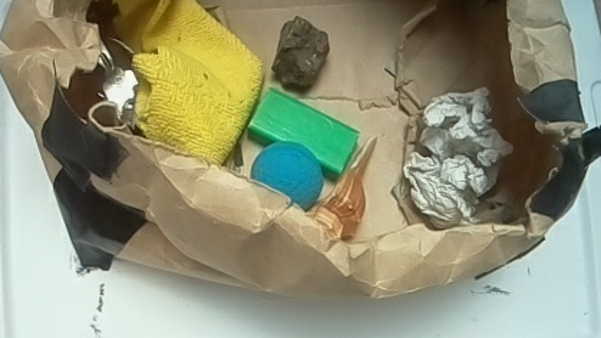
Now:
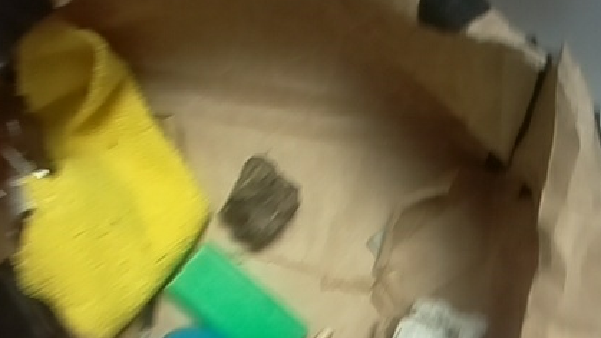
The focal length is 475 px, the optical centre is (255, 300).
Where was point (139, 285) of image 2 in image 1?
[230, 123]
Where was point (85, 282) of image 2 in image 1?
[194, 122]
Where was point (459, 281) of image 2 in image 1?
[460, 76]
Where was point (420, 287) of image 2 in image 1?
[433, 90]
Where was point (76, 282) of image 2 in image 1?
[188, 123]
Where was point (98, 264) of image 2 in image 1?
[200, 107]
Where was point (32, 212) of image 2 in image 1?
[147, 76]
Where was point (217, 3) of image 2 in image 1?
out of view
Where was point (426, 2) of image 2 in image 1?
out of view
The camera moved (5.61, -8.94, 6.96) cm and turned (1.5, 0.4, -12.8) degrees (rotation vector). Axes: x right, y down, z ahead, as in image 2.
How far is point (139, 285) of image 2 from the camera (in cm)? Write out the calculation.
In image 1: (230, 123)
Lens distortion: small
Without the rotation = (230, 123) rotated by (-1.5, -0.4, 12.8) degrees = (265, 135)
Parallax in y = 135 − 285 = -150 px
Pixels from centre = 135 − 300 = -165 px
Depth = (focal length × move down − pixels from centre × move ahead) ÷ parallax = (475 × (-8.94) − (-165) × 6.96) ÷ (-150) = (-4246.5 − (-1148.4)) ÷ (-150) = -3098.1 ÷ (-150) = 20.7 cm
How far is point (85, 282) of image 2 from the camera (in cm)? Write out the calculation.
In image 1: (194, 122)
Lens distortion: small
Without the rotation = (194, 122) rotated by (-1.5, -0.4, 12.8) degrees = (230, 127)
Parallax in y = 127 − 282 = -155 px
Pixels from centre = 127 − 300 = -173 px
Depth = (focal length × move down − pixels from centre × move ahead) ÷ parallax = (475 × (-8.94) − (-173) × 6.96) ÷ (-155) = (-4246.5 − (-1204.08)) ÷ (-155) = -3042.42 ÷ (-155) = 19.6 cm
